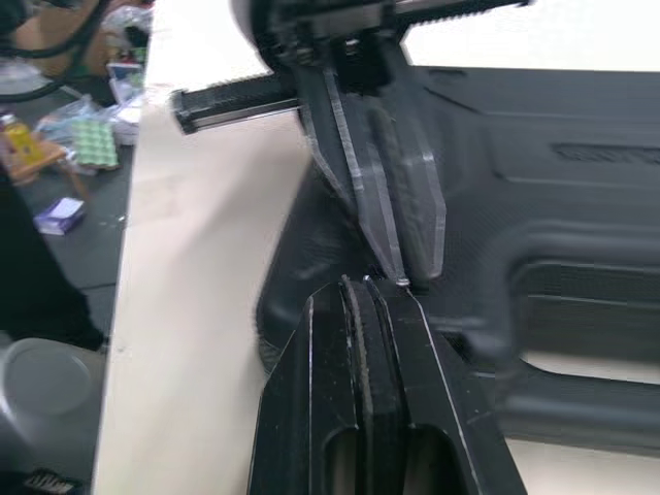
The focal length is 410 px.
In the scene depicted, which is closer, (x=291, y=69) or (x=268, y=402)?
(x=268, y=402)

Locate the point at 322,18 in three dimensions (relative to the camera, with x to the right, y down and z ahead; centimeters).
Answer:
(-0.1, -6.6, 11.6)

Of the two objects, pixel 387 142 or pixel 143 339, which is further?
pixel 143 339

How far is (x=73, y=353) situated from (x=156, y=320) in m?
0.216

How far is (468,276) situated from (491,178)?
0.166 ft

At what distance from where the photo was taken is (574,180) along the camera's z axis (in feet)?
0.461

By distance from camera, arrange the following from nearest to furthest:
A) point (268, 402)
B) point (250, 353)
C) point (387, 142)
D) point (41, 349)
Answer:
1. point (268, 402)
2. point (387, 142)
3. point (250, 353)
4. point (41, 349)

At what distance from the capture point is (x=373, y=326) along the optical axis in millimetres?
70

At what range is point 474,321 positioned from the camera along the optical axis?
0.101m

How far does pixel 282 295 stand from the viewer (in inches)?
4.31

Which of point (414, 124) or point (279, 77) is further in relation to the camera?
point (279, 77)

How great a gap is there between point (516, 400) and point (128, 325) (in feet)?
0.438

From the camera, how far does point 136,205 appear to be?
206 mm

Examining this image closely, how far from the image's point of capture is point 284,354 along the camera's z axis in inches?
2.73

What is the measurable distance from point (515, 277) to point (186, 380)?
0.354 feet

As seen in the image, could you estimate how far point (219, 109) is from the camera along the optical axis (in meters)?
0.147

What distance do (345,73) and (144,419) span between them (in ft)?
0.399

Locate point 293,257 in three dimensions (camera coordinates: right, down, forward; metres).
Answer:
(-0.010, 0.003, 0.116)

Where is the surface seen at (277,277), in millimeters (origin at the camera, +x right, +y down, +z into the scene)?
(-14, 8, 113)

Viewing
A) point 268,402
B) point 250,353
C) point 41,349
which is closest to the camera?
point 268,402

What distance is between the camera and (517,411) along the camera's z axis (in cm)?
10.9

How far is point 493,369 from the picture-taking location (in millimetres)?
102

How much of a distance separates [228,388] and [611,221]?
132mm
